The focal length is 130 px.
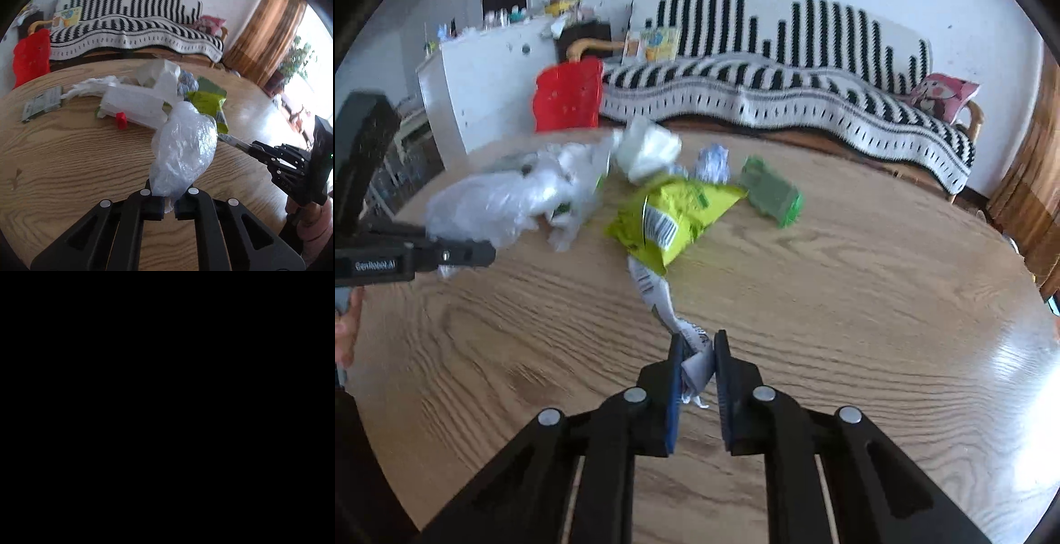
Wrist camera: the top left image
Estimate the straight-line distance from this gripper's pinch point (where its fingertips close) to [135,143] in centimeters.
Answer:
6.5

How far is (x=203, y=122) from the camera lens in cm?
9.7

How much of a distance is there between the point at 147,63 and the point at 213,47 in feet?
3.319

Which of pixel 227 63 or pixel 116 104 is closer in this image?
pixel 116 104

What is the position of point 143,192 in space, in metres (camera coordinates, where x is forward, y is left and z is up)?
(0.077, 0.015, -0.038)

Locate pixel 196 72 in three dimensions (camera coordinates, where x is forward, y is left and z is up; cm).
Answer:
(35.1, -9.2, 19.2)

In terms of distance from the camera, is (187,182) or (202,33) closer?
(187,182)

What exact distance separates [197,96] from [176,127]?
12.8 centimetres

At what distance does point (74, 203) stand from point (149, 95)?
174mm

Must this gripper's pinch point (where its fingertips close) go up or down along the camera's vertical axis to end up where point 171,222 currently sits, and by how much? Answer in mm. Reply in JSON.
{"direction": "down", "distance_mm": 69}

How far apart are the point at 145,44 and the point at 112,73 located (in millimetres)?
641

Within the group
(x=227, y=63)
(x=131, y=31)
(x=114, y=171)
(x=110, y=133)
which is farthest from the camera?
(x=227, y=63)

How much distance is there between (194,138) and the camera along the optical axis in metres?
0.095

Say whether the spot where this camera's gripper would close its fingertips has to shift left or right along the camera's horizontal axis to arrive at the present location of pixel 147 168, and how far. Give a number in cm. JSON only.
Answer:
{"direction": "left", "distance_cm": 2.4}

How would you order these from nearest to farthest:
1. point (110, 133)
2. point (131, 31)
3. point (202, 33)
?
point (110, 133) < point (131, 31) < point (202, 33)

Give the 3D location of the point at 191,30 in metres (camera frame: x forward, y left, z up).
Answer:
(0.774, -0.200, 0.855)

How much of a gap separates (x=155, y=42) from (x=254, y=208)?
961 mm

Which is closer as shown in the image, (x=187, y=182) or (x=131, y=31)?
(x=187, y=182)

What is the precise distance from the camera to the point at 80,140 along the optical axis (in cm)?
15.2

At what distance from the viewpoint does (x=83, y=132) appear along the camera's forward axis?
0.520ft

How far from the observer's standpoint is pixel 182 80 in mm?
252

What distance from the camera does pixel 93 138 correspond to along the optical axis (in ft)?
0.523

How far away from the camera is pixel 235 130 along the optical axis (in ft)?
0.804

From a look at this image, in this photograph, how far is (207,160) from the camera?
9.1 centimetres

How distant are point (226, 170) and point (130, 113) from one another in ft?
0.552

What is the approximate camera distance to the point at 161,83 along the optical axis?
18.3cm

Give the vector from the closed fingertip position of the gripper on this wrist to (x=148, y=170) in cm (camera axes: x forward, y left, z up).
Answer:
(2.6, 2.3, -1.1)
